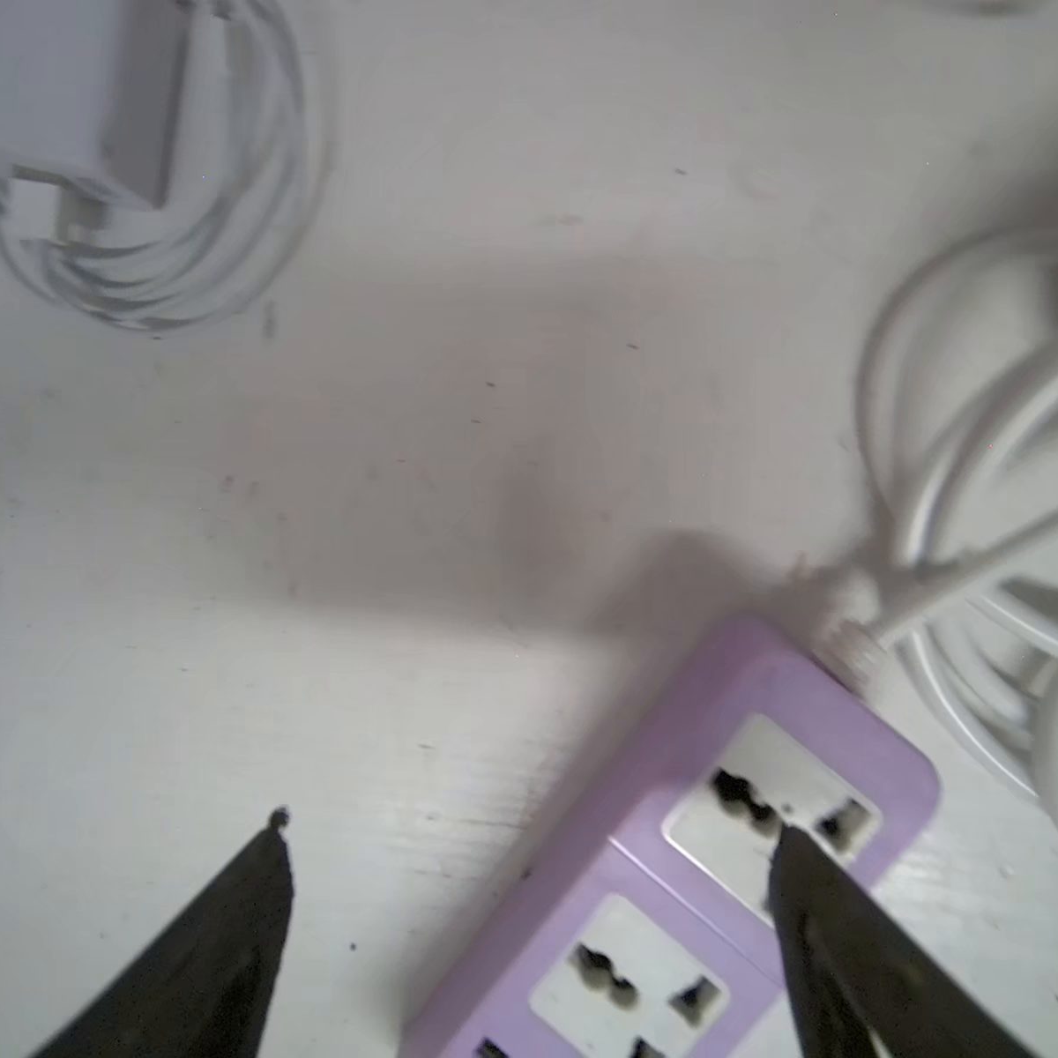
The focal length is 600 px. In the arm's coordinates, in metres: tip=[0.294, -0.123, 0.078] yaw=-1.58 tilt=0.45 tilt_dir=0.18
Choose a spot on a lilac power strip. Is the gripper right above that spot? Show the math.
Lilac power strip: at (624, 957)
Where the gripper would land: (541, 705)
Offset right in the image ≈ 0.020 m
Offset up in the image ≈ -0.044 m
Image right, in the arm's axes = (cos(yaw), sin(yaw)) = (cos(-1.58), sin(-1.58)) = (-0.009, -1.000)
Image up, in the arm's axes = (-sin(yaw), cos(yaw)) = (1.000, -0.009)
Move = offset right × image right + offset up × image up = 0.020 × (-0.009, -1.000) + (-0.044) × (1.000, -0.009) = (-0.044, -0.020) m
Target = tip + move = (0.294, -0.123) + (-0.044, -0.020) = (0.250, -0.143) m
Length of the move = √((-0.044)² + (-0.020)²) = 0.048 m
Lined up (within 0.02 m)? 0.048 ≥ 0.02, so no
